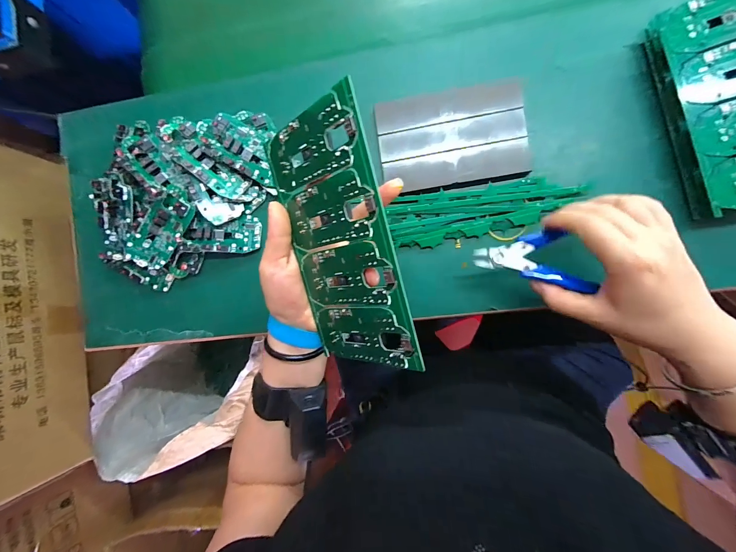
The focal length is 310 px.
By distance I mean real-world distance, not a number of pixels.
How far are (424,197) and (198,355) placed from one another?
27.86 inches

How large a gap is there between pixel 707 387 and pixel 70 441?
0.763 meters

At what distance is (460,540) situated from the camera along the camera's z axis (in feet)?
0.862

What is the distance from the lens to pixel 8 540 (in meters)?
0.469

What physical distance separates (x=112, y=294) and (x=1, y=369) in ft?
0.651

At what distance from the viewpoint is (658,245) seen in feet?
0.741

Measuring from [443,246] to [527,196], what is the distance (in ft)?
0.319

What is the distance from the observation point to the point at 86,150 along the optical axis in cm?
38.1

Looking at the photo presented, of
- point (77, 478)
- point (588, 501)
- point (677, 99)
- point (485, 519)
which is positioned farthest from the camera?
point (77, 478)

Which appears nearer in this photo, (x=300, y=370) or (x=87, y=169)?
(x=300, y=370)

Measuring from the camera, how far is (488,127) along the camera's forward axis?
32.0 centimetres

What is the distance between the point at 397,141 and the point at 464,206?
100 millimetres

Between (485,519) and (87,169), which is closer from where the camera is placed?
(485,519)

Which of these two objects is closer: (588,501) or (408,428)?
(588,501)

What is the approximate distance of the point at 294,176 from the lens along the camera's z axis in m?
0.247

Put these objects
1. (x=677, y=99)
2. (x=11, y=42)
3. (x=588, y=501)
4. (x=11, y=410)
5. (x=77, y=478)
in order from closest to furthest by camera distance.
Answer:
(x=588, y=501) → (x=677, y=99) → (x=11, y=42) → (x=11, y=410) → (x=77, y=478)

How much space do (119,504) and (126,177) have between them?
66.0cm

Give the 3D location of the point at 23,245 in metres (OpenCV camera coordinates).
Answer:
(-0.504, -0.044, 0.460)

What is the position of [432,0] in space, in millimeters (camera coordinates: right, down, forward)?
(73, -313, 358)

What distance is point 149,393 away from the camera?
0.663m

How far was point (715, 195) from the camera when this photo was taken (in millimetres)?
279

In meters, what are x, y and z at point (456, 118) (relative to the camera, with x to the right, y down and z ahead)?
(0.092, -0.163, 0.326)

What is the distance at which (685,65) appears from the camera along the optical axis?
28.3 centimetres
